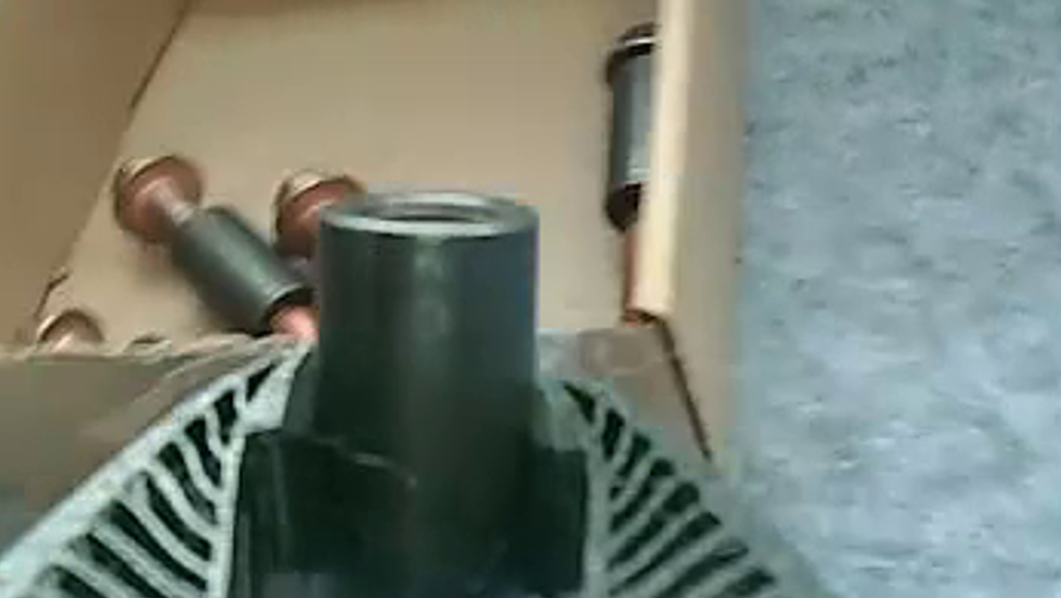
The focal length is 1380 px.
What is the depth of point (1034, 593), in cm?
20.2
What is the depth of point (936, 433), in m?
0.22
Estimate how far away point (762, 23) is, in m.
0.30
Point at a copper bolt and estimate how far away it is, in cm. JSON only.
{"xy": [154, 194], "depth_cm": 29.2}
